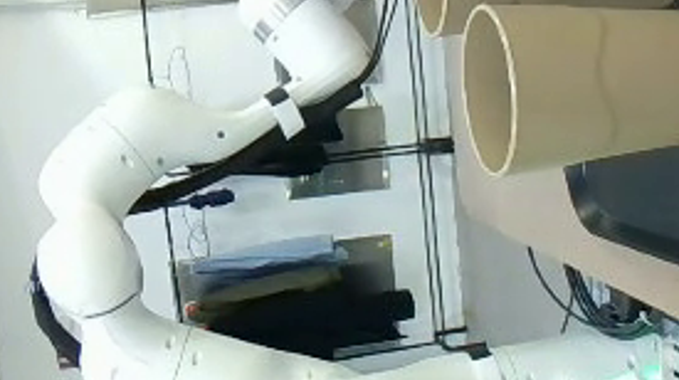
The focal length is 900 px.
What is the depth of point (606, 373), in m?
0.957
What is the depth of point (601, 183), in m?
0.706
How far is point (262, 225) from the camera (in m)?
4.150
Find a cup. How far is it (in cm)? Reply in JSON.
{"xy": [566, 85], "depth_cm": 40.2}
